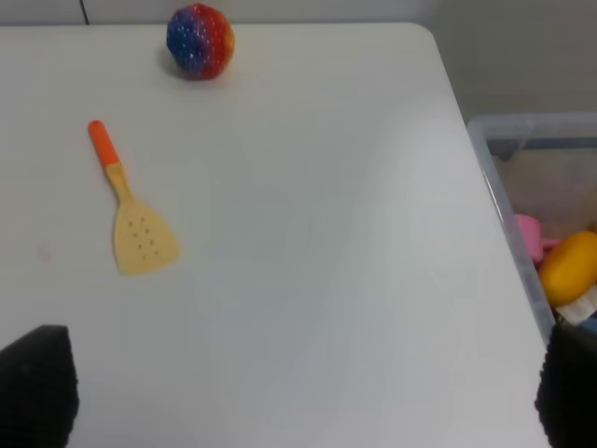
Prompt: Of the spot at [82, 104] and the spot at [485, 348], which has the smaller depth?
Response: spot at [485, 348]

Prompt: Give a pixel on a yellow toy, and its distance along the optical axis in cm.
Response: [570, 266], 66.6 centimeters

